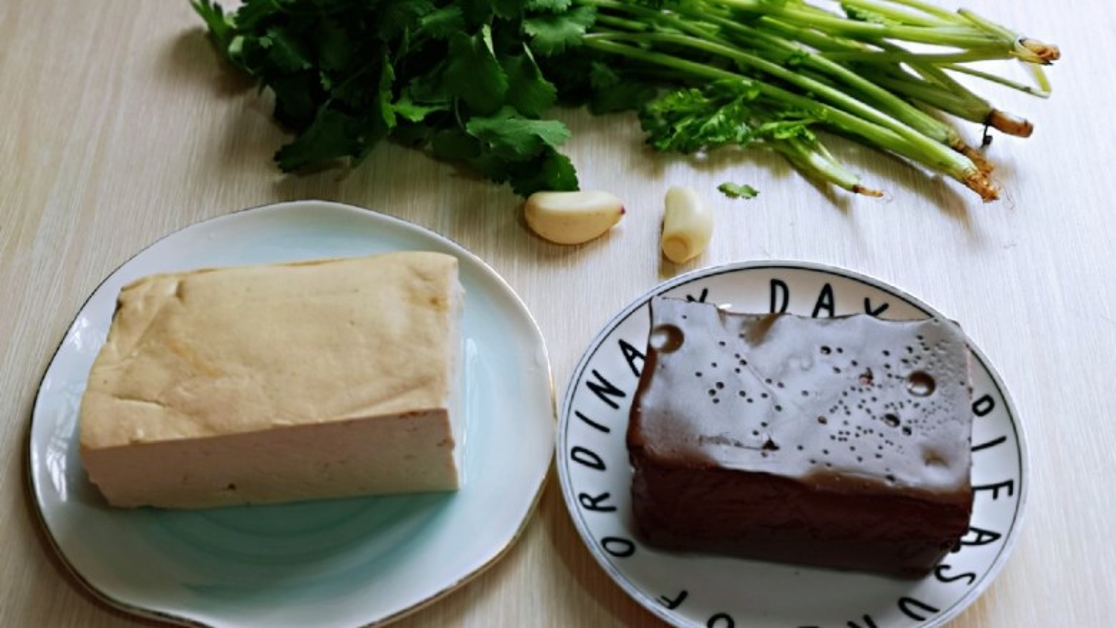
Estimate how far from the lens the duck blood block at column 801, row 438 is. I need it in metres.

about 0.487 metres

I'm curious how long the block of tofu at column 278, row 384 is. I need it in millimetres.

about 121 millimetres

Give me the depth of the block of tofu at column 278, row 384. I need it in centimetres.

about 50.4 centimetres

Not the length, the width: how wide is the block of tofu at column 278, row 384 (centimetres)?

about 7.4 centimetres

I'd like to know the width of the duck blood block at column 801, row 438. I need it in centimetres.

about 7.4 centimetres

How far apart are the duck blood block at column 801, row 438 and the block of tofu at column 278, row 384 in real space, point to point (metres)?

about 0.162 metres

